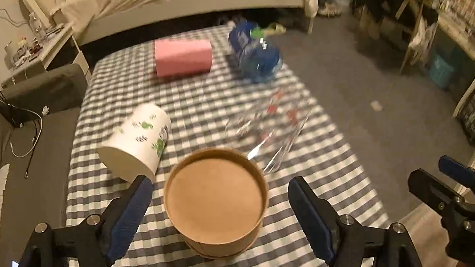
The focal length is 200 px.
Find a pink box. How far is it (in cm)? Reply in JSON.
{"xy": [183, 57], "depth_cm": 31.6}
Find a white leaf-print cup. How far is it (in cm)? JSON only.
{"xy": [136, 143], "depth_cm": 19.1}
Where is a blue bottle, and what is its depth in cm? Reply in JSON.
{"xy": [255, 54], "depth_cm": 29.7}
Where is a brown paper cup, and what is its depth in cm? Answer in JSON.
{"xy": [216, 204], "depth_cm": 13.4}
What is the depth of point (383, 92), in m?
1.02
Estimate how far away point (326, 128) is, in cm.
26.0
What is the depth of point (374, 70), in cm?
118.1
